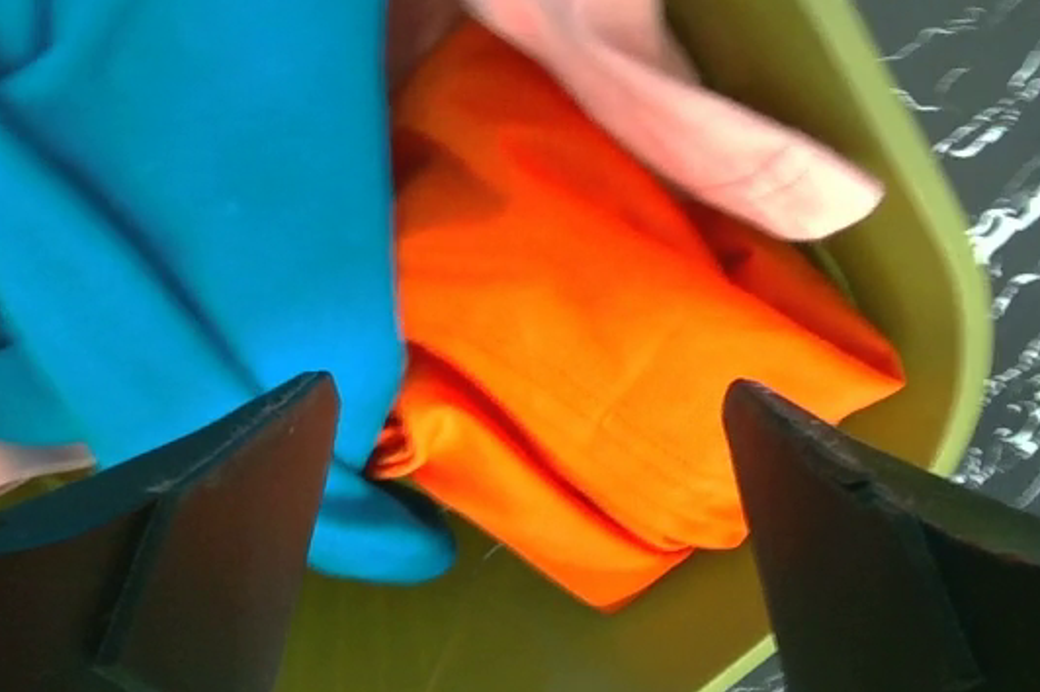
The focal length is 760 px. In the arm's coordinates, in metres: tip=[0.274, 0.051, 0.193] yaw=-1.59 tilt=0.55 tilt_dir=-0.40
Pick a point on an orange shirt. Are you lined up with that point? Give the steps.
Orange shirt: at (597, 354)
Where the gripper would land: (491, 314)
Error right in the image ≈ 0.025 m
Error up in the image ≈ -0.010 m
Image right, in the arm's axes = (cos(yaw), sin(yaw)) = (cos(-1.59), sin(-1.59)) = (-0.019, -1.000)
Image up, in the arm's axes = (-sin(yaw), cos(yaw)) = (1.000, -0.019)
Move = error right * image right + error up * image up = 0.025 * (-0.019, -1.000) + (-0.010) * (1.000, -0.019) = (-0.010, -0.025) m
Target = tip + move = (0.274, 0.051) + (-0.010, -0.025) = (0.264, 0.026) m
Length of the move = sqrt((-0.010)^2 + (-0.025)^2) = 0.027 m
Lined up (within 0.02 m)? 0.027 >= 0.02, so no
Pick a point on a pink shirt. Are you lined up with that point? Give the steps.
Pink shirt: at (636, 59)
Where the gripper would land: (491, 314)
Error right in the image ≈ 0.029 m
Error up in the image ≈ 0.063 m
Image right, in the arm's axes = (cos(yaw), sin(yaw)) = (cos(-1.59), sin(-1.59)) = (-0.019, -1.000)
Image up, in the arm's axes = (-sin(yaw), cos(yaw)) = (1.000, -0.019)
Move = error right * image right + error up * image up = 0.029 * (-0.019, -1.000) + 0.063 * (1.000, -0.019) = (0.062, -0.030) m
Target = tip + move = (0.274, 0.051) + (0.062, -0.030) = (0.336, 0.021) m
Length of the move = sqrt(0.062^2 + (-0.030)^2) = 0.069 m
Lined up (within 0.02 m)? 0.069 >= 0.02, so no
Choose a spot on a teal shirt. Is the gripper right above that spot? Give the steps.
Teal shirt: at (149, 118)
Where the gripper would land: (491, 314)
Error right in the image ≈ -0.073 m
Error up in the image ≈ 0.050 m
Image right, in the arm's axes = (cos(yaw), sin(yaw)) = (cos(-1.59), sin(-1.59)) = (-0.019, -1.000)
Image up, in the arm's axes = (-sin(yaw), cos(yaw)) = (1.000, -0.019)
Move = error right * image right + error up * image up = -0.073 * (-0.019, -1.000) + 0.050 * (1.000, -0.019) = (0.051, 0.072) m
Target = tip + move = (0.274, 0.051) + (0.051, 0.072) = (0.325, 0.123) m
Length of the move = sqrt(0.051^2 + 0.072^2) = 0.088 m
Lined up (within 0.02 m)? 0.088 >= 0.02, so no
